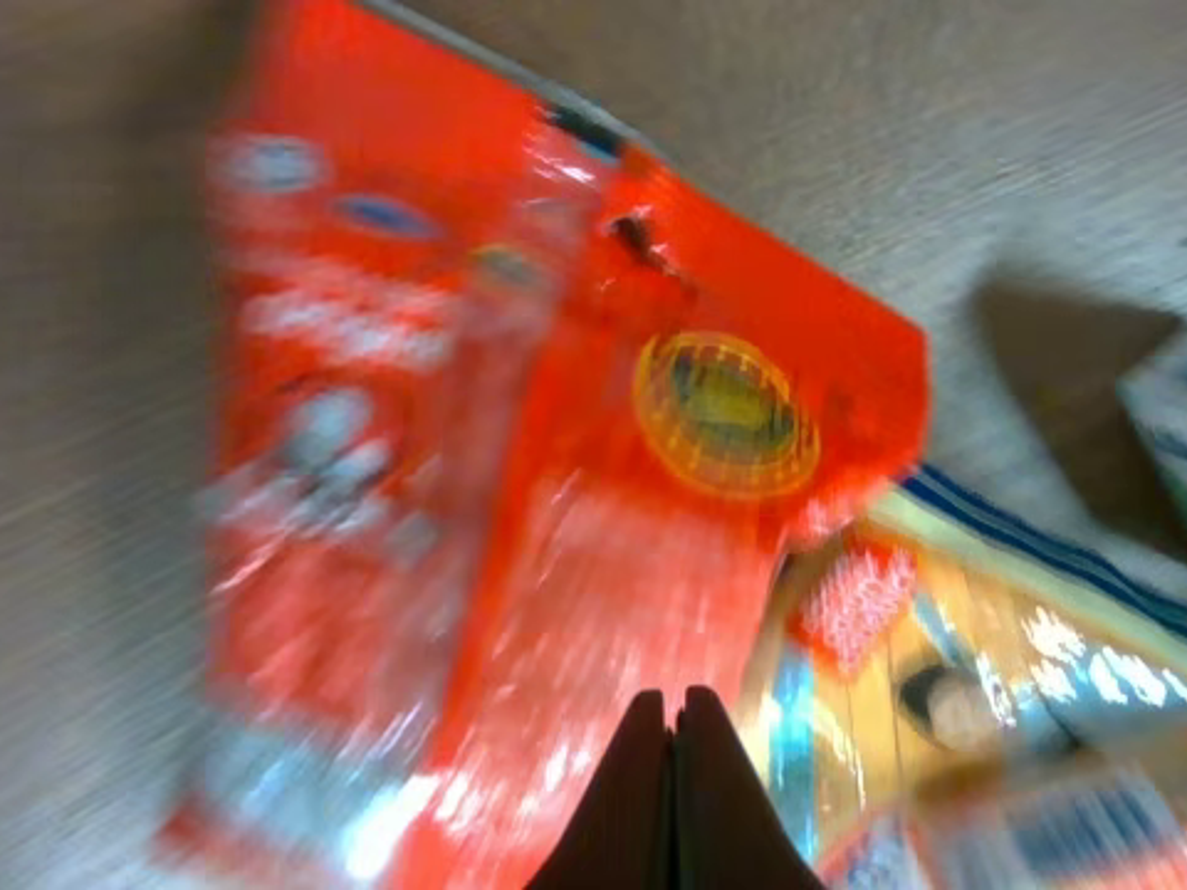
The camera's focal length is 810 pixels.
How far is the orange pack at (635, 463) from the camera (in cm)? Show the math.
True span ≈ 10.8 cm
Edge pixels: (220, 436), (886, 480)
Apparent span = √((886 - 220)² + (480 - 436)²) = 667 px
Depth = focal length · true span / apparent span = 810 · 10.8 / 667 = 13.1 cm
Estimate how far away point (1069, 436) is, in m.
0.20
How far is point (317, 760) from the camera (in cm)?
12.9
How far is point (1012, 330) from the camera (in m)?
0.18
